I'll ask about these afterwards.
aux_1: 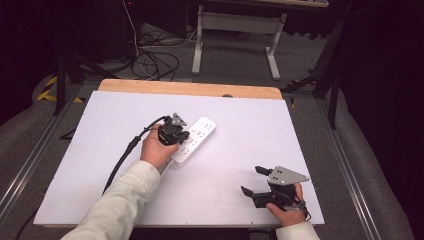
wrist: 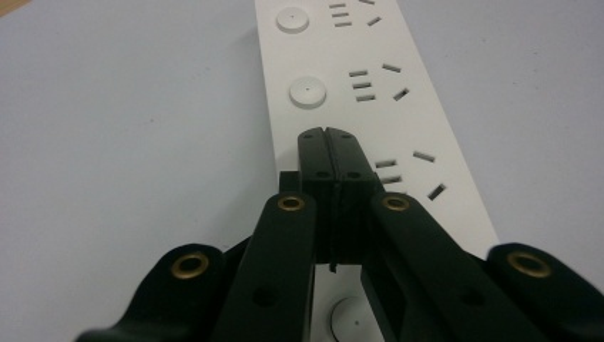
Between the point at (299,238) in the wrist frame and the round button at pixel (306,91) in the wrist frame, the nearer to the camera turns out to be the point at (299,238) in the wrist frame.
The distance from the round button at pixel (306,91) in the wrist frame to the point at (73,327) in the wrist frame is 0.130 metres.
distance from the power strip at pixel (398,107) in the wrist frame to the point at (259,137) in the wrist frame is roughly 0.067 metres
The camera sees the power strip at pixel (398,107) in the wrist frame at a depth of 0.123 metres.
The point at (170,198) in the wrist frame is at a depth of 0.141 metres.
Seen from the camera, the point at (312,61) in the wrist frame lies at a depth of 0.135 metres.
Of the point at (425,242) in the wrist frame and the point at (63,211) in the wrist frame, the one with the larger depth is the point at (63,211) in the wrist frame.
